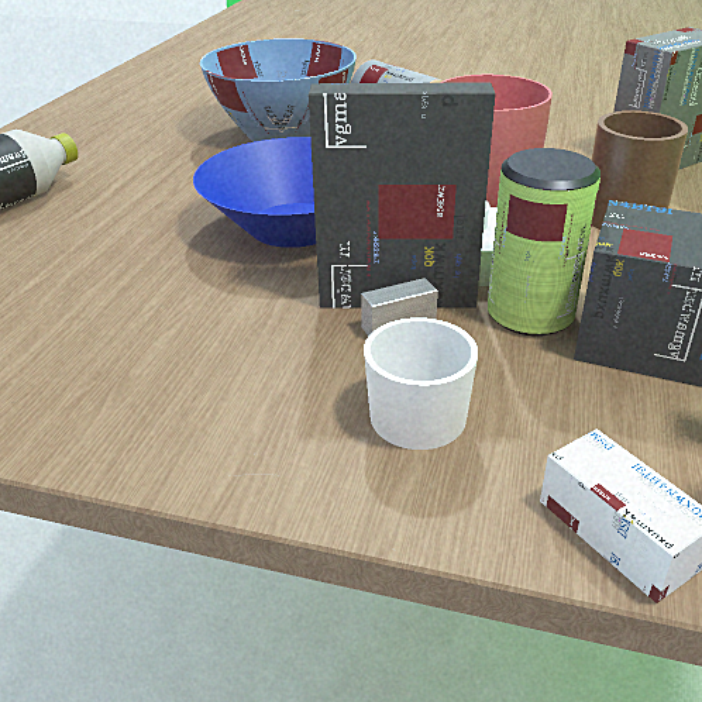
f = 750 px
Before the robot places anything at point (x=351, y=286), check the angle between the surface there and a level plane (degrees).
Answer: 90
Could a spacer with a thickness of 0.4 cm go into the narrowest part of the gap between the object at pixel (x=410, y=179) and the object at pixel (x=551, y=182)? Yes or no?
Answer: Yes.
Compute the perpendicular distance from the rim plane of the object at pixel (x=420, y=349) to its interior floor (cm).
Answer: 5.0
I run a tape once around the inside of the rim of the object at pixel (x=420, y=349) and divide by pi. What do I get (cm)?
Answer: 6.1
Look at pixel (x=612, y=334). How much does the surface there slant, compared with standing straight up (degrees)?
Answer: 0
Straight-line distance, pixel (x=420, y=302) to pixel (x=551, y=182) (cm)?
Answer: 12.6
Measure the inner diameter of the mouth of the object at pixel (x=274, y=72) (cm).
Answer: 17.2
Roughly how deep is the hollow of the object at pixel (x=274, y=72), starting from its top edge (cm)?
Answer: 8.6
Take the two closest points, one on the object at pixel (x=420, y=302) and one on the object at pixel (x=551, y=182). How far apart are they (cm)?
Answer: 4.2
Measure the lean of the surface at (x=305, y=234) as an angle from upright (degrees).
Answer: 40
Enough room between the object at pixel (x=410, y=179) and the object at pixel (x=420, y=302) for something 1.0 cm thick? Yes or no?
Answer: No.
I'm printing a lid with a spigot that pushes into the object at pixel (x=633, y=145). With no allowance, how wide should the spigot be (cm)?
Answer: 6.6
